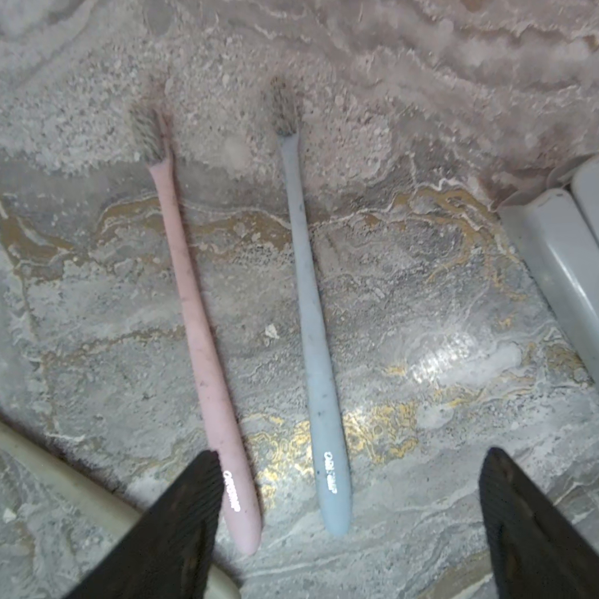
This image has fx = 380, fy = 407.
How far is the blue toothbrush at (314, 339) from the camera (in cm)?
15.8
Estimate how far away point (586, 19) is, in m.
0.160
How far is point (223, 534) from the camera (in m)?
0.076
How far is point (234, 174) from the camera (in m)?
0.160
